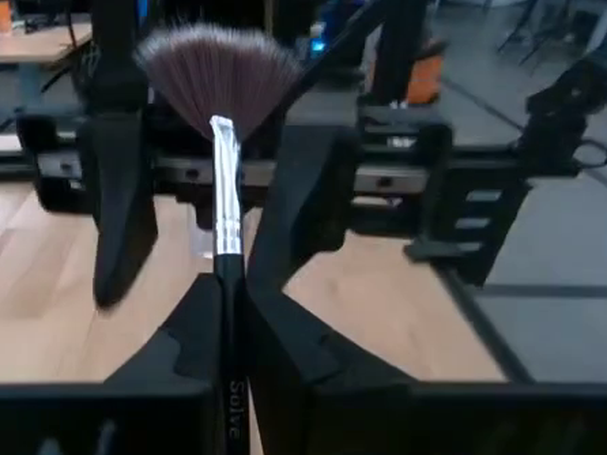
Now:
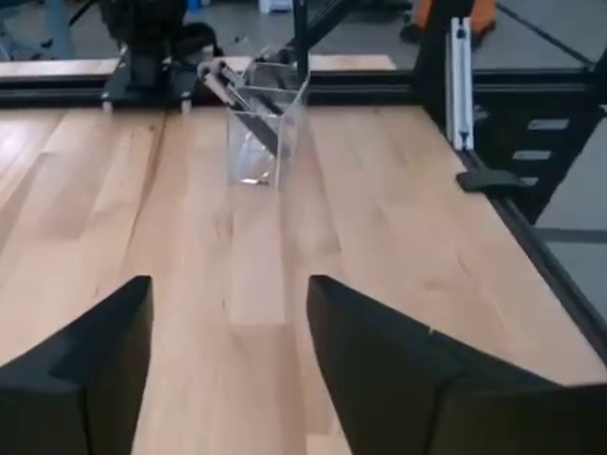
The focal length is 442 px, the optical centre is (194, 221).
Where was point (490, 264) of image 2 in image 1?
[436, 334]
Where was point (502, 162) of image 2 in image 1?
[445, 231]
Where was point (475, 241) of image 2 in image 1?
[421, 312]
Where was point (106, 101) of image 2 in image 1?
[72, 179]
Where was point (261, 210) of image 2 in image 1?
hidden
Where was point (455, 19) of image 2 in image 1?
[392, 105]
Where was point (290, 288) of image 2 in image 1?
hidden
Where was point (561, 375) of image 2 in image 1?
hidden
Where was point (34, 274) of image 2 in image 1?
out of view
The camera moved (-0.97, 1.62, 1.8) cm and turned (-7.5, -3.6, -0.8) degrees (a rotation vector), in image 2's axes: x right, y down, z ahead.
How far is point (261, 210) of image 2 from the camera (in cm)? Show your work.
In image 1: hidden, so can't triangulate
Depth ≈ 42.1 cm
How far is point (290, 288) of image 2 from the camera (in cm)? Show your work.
In image 1: hidden, so can't triangulate
Depth ≈ 34.6 cm
